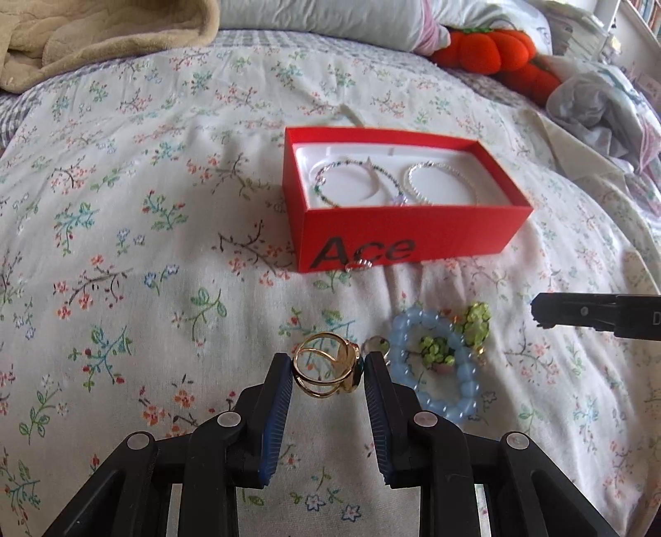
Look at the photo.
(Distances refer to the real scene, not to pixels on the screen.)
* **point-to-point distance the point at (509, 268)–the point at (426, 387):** 13.7 cm
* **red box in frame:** YES
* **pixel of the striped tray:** striped tray not found
